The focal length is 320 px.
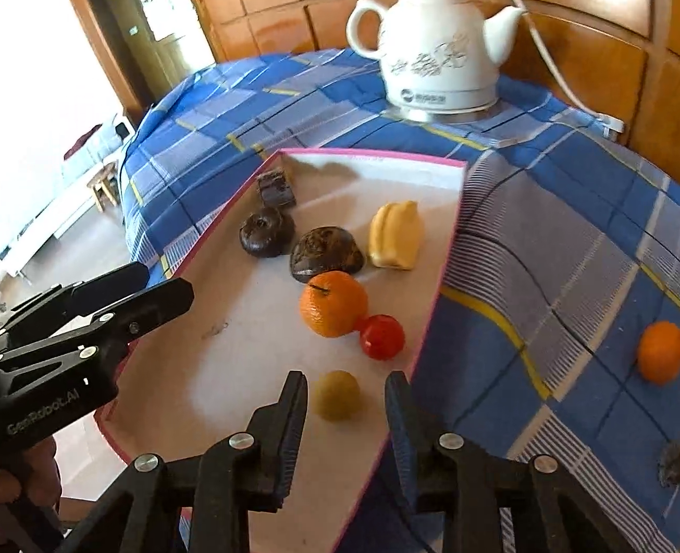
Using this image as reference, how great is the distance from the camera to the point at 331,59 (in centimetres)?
61.2

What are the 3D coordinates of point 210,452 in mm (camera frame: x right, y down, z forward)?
(-34, 44, 68)

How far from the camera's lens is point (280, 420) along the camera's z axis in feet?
0.283

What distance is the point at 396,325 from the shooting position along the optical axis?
171 millimetres

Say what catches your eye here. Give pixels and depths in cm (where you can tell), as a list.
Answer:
- red fruit (381, 338): 16.8 cm
- white ceramic kettle (438, 42): 26.5 cm
- small yellow fruit (336, 394): 15.5 cm
- pink-rimmed white tray (449, 254)

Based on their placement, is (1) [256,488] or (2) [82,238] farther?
(2) [82,238]

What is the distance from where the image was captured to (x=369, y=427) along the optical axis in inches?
6.31

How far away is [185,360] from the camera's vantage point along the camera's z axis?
8.35 inches

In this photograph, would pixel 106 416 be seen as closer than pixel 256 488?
No

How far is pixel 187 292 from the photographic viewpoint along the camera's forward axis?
145mm

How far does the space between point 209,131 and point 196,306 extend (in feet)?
1.311

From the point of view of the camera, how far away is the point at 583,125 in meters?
0.303

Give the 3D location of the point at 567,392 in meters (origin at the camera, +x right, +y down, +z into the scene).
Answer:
(0.137, 0.068, 0.148)

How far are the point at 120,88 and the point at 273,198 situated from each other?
2.648 m

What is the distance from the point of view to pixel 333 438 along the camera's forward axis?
0.161m

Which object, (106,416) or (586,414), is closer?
(586,414)

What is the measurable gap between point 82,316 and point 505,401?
0.246 metres

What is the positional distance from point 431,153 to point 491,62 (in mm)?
147
